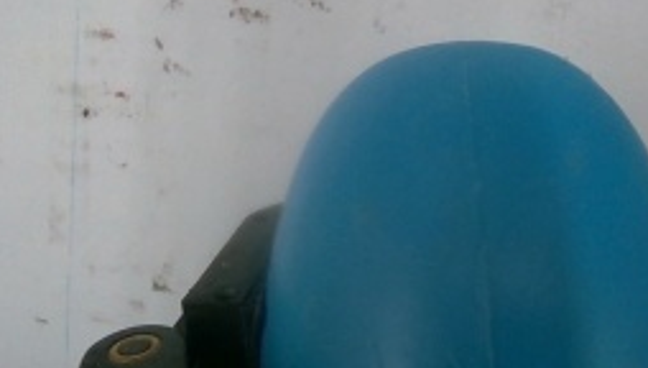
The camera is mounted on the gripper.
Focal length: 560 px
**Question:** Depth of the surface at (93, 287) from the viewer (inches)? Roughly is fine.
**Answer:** I'd estimate 9 inches.

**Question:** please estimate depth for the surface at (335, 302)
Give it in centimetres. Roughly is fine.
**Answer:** Somewhere near 7 centimetres.

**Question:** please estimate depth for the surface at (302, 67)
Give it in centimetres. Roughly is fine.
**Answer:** I'd estimate 20 centimetres.

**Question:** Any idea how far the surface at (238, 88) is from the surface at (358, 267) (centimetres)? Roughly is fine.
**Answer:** Roughly 15 centimetres.

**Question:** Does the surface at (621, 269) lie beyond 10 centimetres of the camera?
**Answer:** no

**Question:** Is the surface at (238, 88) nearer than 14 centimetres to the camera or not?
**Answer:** no

